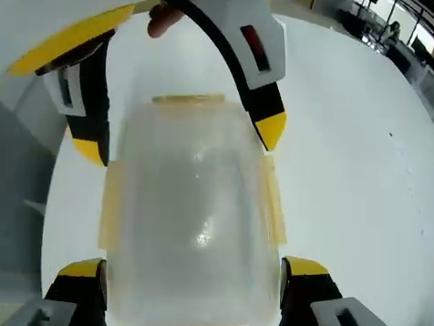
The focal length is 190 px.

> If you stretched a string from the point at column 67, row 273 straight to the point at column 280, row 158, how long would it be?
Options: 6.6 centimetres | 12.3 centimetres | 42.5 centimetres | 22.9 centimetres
22.9 centimetres
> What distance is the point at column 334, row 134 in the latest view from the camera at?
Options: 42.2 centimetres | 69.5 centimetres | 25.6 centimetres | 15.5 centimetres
25.6 centimetres
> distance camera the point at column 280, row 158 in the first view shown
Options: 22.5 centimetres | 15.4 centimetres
22.5 centimetres
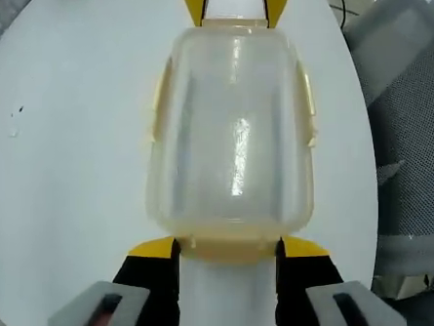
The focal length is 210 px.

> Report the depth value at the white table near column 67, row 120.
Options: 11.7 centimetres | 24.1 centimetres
24.1 centimetres
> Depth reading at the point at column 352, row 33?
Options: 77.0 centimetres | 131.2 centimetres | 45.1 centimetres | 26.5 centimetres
26.5 centimetres
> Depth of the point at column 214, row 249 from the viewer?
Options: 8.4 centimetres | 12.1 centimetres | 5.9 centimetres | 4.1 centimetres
12.1 centimetres
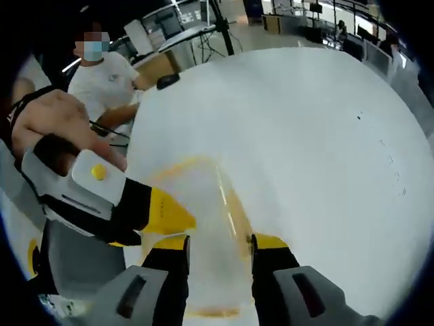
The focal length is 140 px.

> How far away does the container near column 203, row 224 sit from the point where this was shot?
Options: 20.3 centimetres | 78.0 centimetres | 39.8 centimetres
20.3 centimetres
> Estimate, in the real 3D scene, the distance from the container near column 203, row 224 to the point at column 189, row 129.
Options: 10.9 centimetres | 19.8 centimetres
19.8 centimetres
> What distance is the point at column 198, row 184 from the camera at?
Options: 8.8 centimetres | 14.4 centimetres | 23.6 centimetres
23.6 centimetres
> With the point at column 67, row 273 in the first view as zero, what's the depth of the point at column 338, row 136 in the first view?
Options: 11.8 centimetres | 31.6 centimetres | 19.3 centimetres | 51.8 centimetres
19.3 centimetres
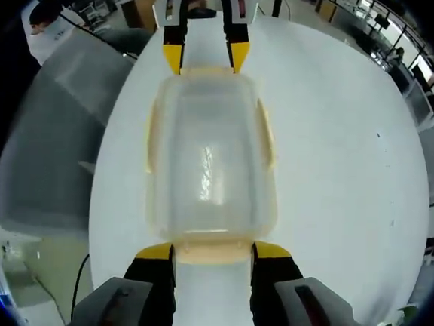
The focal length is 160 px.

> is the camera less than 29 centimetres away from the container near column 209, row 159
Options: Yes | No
Yes
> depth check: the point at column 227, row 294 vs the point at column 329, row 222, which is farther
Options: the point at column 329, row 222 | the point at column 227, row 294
the point at column 329, row 222
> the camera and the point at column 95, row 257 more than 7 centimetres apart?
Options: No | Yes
Yes
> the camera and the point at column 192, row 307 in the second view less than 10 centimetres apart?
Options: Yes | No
No
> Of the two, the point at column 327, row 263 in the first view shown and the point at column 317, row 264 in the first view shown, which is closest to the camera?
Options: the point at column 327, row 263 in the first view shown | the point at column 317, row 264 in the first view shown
the point at column 317, row 264 in the first view shown
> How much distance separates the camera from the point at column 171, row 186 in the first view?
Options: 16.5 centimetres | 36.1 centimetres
16.5 centimetres
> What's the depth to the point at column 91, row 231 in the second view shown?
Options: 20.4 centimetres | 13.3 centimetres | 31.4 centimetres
20.4 centimetres
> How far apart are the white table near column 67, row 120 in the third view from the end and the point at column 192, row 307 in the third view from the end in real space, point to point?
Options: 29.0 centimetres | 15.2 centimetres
29.0 centimetres
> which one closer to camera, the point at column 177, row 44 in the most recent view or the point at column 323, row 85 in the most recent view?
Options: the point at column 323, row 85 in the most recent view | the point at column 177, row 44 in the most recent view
the point at column 177, row 44 in the most recent view
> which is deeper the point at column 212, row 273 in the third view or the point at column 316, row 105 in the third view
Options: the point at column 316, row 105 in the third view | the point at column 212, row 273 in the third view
the point at column 316, row 105 in the third view
